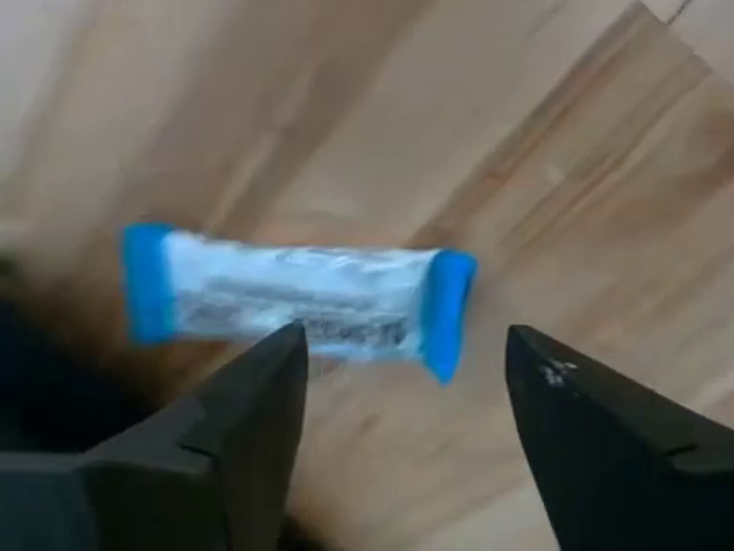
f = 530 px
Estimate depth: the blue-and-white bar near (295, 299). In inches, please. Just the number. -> 5.5
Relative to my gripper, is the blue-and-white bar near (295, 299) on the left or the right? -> left
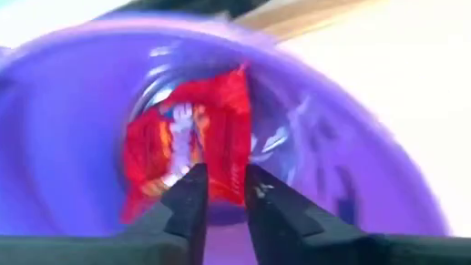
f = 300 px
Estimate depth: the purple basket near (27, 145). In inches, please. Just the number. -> 4.5
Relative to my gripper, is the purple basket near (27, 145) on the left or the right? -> left
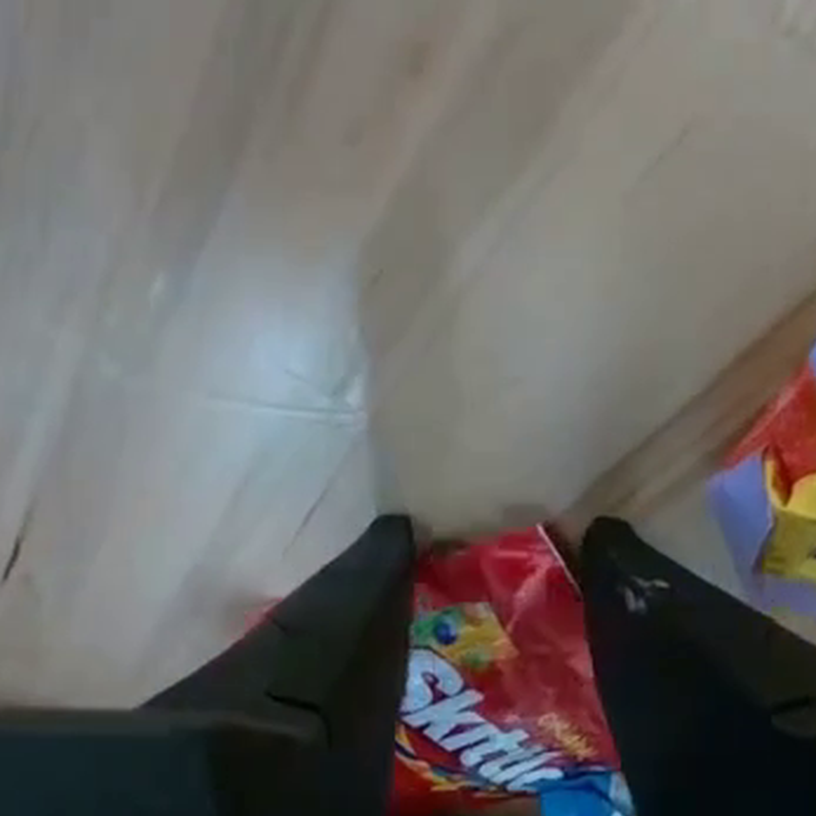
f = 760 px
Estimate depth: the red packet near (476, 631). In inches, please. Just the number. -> 4.2
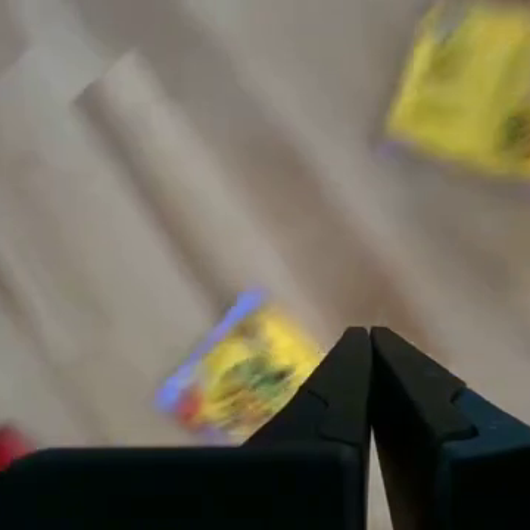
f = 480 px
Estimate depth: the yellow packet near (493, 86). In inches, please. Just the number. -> 8.4
